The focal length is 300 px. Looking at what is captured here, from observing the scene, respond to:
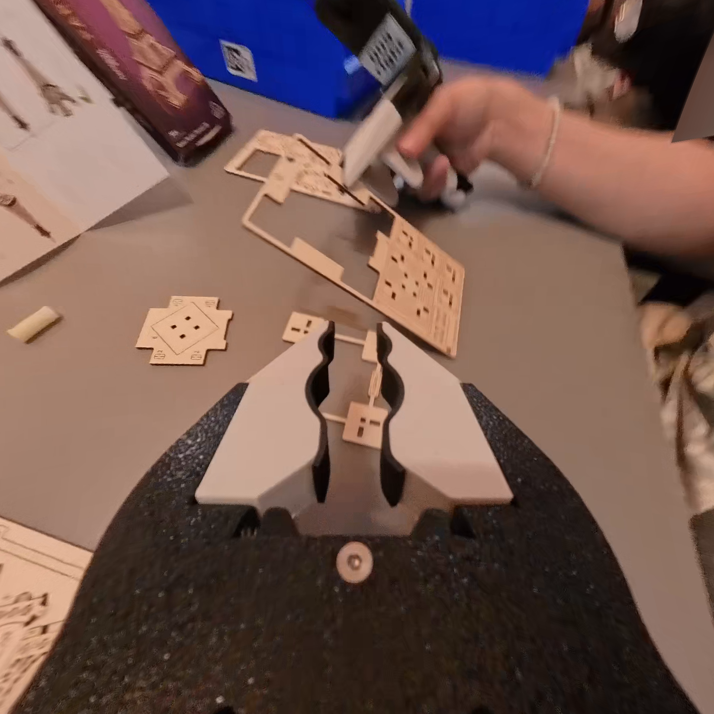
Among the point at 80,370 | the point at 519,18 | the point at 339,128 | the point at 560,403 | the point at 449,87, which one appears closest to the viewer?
the point at 80,370

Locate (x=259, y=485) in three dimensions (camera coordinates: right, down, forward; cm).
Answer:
(-2.1, 2.8, 6.6)

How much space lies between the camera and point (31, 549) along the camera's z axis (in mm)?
143

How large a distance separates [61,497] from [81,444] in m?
0.03

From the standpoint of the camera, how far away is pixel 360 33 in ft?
0.82

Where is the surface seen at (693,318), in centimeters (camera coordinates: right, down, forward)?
(32.7, -3.8, 29.1)

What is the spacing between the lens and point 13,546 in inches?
5.62

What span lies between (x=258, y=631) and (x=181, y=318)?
8.55 inches

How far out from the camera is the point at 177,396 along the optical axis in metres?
0.19

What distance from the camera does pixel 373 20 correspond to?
241mm

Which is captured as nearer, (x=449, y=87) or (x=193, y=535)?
(x=193, y=535)

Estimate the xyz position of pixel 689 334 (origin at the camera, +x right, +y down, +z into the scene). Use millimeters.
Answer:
(297, -20, 268)

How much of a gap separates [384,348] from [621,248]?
34.6cm

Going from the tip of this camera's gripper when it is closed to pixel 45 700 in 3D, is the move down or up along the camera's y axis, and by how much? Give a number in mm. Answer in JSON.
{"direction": "down", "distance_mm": 60}

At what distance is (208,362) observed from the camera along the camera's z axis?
0.20m

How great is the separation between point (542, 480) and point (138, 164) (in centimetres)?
33.5

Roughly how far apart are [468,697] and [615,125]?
1.22 m

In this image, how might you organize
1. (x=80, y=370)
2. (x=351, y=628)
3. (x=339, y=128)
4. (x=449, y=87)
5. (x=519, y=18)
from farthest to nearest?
(x=519, y=18), (x=339, y=128), (x=449, y=87), (x=80, y=370), (x=351, y=628)

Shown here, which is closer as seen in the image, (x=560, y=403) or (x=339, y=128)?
(x=560, y=403)

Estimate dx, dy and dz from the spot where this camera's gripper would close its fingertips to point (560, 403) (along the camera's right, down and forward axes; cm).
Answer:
(14.7, 4.8, 6.3)

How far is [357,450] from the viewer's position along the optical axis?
0.607 feet

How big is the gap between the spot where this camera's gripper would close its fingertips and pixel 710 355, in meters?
0.27

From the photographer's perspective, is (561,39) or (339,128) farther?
(561,39)

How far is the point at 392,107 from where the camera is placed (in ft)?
0.68

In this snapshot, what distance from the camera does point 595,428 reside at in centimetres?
20.9

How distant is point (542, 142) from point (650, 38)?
0.82m

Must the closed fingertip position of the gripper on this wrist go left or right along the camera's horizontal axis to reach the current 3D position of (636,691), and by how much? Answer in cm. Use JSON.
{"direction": "right", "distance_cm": 3.6}
